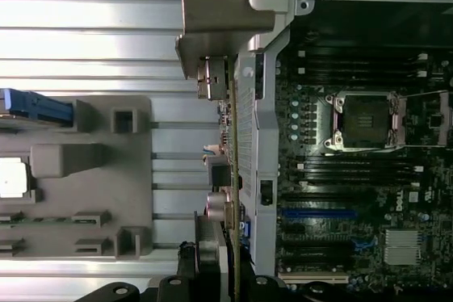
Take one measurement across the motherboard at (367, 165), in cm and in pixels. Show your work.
True size ≈ 30.5 cm
Endpoints: (367, 48), (367, 290)
Size in the image = 290 - 48 = 242 px
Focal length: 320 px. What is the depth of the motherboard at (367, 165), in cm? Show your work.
Depth = focal length × true size / size in the image = 320 × 30.5 / 242 = 40.3 cm
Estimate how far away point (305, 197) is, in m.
0.399
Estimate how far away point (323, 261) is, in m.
0.403
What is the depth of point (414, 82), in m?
0.390
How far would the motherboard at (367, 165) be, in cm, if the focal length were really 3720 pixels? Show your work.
Depth = focal length × true size / size in the image = 3720 × 30.5 / 242 = 468.8 cm
